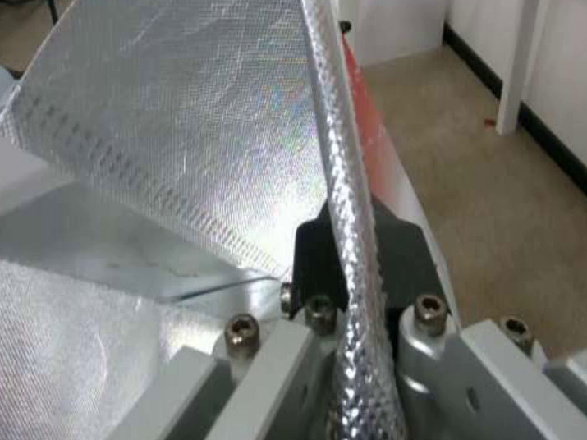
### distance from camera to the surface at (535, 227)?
Roughly 94.2 centimetres from the viewpoint.

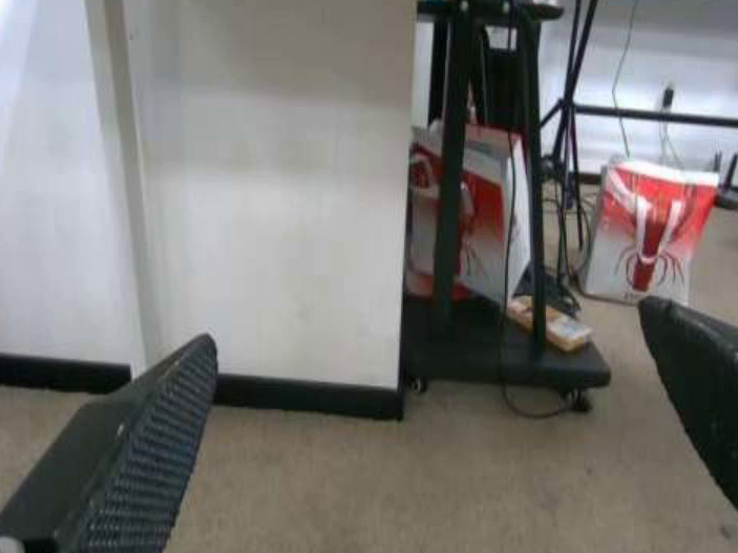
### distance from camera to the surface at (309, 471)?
Roughly 82.7 centimetres from the viewpoint.

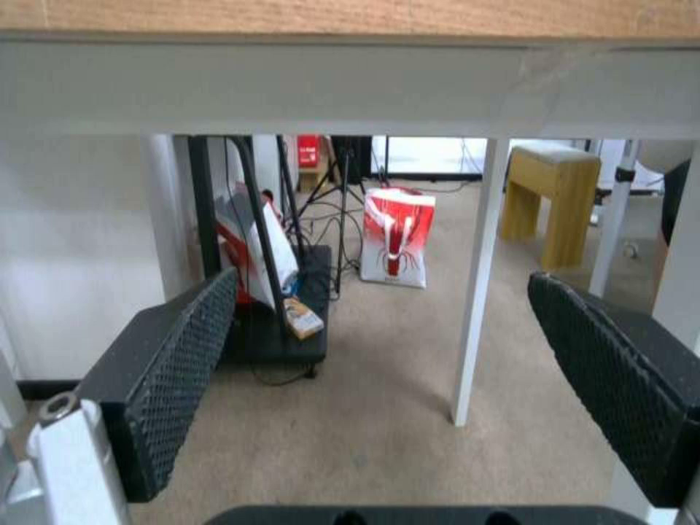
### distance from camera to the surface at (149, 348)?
Roughly 7.4 centimetres from the viewpoint.

